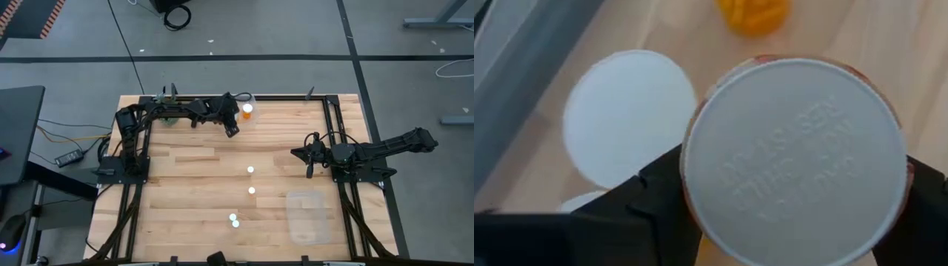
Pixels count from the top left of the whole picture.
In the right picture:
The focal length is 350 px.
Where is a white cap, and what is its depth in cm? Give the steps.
Position in the image: (794, 165)
Edge pixels: (700, 112), (893, 222)
Span in pixels = √((893 − 700)² + (222 − 112)²) = 222 px
True span ≈ 3.9 cm
Distance = focal length × true span ÷ span in pixels = 350 × 3.9 ÷ 222 = 6.1 cm
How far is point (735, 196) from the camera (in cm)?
6.2
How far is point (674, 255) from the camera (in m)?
0.070
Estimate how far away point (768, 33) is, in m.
0.178
